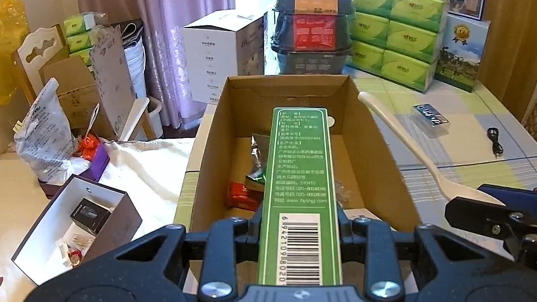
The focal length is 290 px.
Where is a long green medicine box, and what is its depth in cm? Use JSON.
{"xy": [299, 161], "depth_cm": 12.7}
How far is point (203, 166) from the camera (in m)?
0.299
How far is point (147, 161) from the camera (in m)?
0.857
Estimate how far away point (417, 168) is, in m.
0.492
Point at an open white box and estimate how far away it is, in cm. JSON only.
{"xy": [75, 223], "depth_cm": 61.2}
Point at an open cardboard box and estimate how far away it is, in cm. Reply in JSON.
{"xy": [368, 138], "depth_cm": 39.7}
